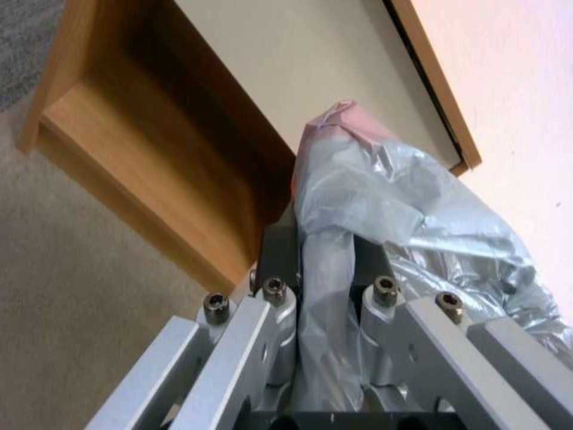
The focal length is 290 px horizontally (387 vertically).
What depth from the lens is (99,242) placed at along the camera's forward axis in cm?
41.9

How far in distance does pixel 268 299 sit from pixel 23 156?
458 mm

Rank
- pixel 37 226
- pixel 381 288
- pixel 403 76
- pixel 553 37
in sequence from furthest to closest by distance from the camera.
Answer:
pixel 553 37, pixel 37 226, pixel 403 76, pixel 381 288

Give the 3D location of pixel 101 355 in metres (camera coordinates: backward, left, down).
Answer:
(-0.371, 0.238, 0.135)

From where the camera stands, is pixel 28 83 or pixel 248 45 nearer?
pixel 248 45

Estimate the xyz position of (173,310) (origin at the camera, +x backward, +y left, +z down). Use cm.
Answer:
(-46.8, 18.2, 11.6)

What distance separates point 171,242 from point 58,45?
0.775ft

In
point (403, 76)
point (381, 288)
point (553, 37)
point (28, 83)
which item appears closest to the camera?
point (381, 288)

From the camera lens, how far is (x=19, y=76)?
0.421 meters

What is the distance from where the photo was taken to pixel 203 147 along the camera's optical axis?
0.565 metres

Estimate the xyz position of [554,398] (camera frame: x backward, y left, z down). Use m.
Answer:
(-0.062, -0.057, 0.029)

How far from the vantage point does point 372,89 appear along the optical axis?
0.299m

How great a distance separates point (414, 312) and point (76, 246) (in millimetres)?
450

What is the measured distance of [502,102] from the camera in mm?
657

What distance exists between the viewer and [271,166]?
0.721 m

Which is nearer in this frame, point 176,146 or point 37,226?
point 37,226

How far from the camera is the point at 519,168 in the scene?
2.423 ft

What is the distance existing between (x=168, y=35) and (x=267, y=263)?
60.0 centimetres

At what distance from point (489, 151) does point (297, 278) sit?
80.8 cm

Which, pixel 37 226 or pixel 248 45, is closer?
pixel 248 45

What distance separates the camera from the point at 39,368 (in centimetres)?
32.2

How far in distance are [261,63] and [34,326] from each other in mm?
339

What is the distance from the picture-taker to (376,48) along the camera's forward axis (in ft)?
0.913
